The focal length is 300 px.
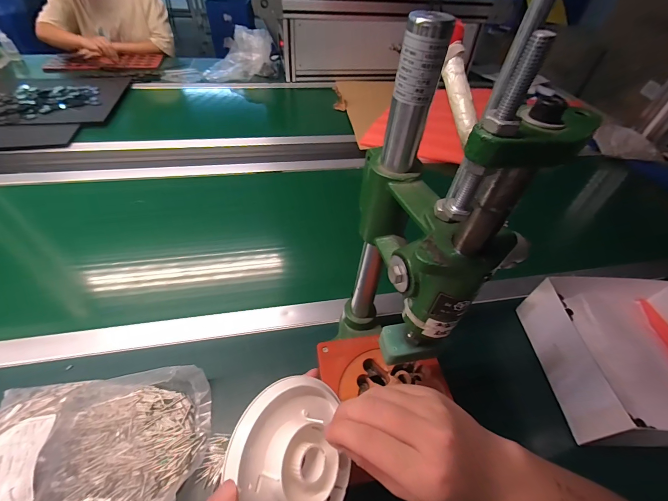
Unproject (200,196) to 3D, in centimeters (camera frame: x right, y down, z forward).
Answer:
(-51.3, -20.6, 116.9)

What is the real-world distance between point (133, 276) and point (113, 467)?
0.289m

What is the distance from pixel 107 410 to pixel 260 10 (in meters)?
1.251

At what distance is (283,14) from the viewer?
106.8cm

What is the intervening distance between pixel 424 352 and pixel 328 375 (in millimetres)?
135

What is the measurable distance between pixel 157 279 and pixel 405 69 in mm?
506

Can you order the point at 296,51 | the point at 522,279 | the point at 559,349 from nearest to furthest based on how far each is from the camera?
the point at 559,349 < the point at 522,279 < the point at 296,51

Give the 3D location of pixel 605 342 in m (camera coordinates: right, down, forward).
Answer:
(0.403, 0.136, 0.452)

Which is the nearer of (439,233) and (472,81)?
(439,233)

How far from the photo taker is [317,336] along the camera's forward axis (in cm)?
54.5

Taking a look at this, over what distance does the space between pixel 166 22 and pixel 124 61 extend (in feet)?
0.875

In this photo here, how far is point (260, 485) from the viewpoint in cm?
23.3

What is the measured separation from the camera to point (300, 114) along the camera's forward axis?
51.75 inches

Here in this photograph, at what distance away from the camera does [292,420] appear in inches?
10.38

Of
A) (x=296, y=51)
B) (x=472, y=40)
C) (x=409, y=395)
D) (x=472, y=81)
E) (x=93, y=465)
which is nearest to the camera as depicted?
(x=409, y=395)

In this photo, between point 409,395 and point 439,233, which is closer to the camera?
point 439,233

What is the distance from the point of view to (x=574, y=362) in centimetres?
39.7

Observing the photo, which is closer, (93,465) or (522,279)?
(93,465)

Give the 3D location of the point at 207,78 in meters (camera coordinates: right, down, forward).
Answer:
(-0.496, -0.676, 1.197)

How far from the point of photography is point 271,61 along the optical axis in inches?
50.27

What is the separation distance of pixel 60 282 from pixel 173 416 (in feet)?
2.754

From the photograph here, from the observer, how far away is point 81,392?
378 mm

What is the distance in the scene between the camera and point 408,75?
204 millimetres
